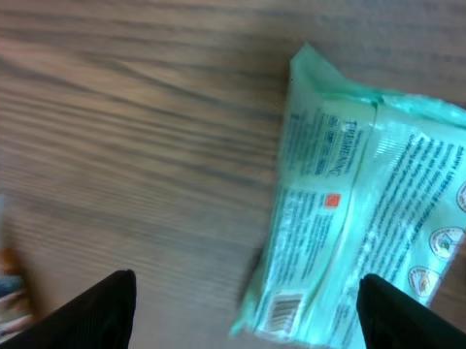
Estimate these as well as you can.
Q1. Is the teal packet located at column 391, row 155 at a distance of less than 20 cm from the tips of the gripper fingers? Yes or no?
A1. yes

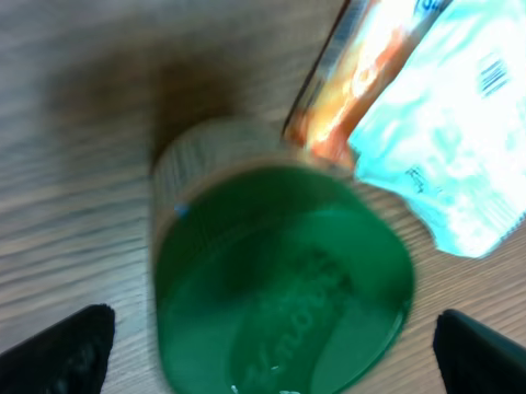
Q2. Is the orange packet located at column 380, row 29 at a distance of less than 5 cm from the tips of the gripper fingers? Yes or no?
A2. no

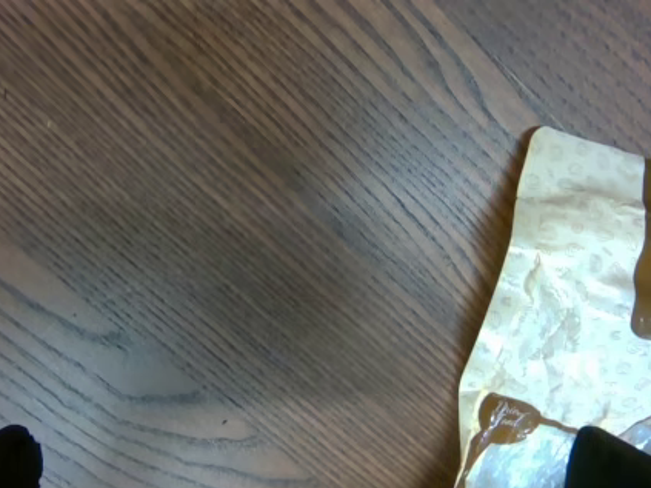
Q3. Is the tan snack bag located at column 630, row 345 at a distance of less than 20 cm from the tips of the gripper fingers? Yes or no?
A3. yes

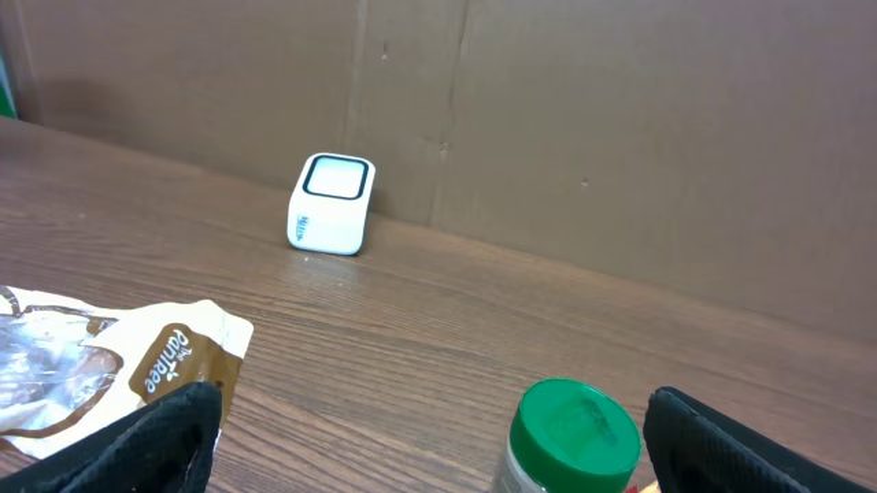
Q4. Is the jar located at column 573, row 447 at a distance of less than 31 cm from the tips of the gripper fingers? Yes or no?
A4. yes

